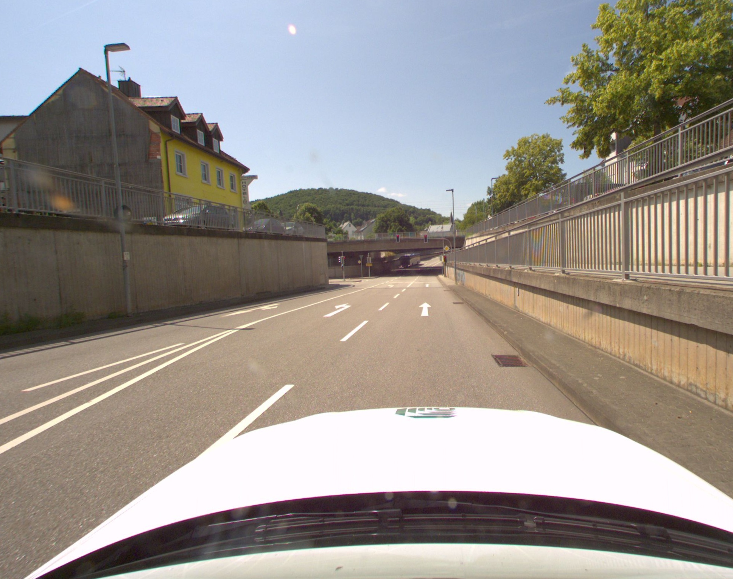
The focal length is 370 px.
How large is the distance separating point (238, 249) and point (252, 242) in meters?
1.68

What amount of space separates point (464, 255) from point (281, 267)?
13.2m

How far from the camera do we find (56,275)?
11.1m

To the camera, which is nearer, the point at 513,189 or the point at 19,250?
the point at 19,250

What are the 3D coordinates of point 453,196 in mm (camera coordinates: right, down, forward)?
(7642, -7930, 30517)

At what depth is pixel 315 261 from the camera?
110ft

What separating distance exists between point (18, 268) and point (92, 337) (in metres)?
2.53

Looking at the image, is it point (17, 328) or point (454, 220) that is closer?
point (17, 328)

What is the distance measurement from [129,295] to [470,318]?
10886mm

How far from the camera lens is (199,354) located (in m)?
7.34

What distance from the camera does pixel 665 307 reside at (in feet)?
11.8

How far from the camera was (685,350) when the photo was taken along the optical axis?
3.45 m

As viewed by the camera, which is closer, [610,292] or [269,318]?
[610,292]

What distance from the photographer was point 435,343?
24.0 feet

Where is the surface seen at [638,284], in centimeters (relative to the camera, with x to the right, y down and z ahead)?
(340, -5, 412)

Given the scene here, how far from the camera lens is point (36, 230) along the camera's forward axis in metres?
10.7

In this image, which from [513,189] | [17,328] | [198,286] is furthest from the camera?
[513,189]

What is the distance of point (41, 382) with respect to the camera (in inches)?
234

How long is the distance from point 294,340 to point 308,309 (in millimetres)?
6758

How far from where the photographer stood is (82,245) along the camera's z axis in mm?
11813

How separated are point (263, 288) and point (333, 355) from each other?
1723 centimetres

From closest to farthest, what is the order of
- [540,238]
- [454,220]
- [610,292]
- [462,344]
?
[610,292], [462,344], [540,238], [454,220]

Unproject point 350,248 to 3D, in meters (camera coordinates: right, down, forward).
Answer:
(-2.36, -7.41, 67.42)
